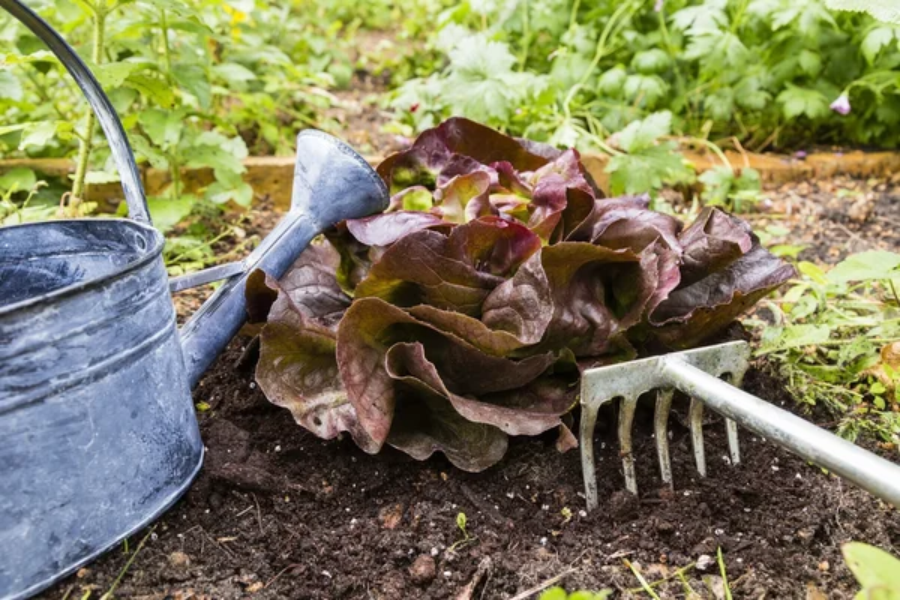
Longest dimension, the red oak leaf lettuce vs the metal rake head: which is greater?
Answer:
The red oak leaf lettuce
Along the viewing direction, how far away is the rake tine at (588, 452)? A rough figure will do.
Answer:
About 58cm
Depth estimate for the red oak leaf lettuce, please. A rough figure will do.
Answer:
About 59cm
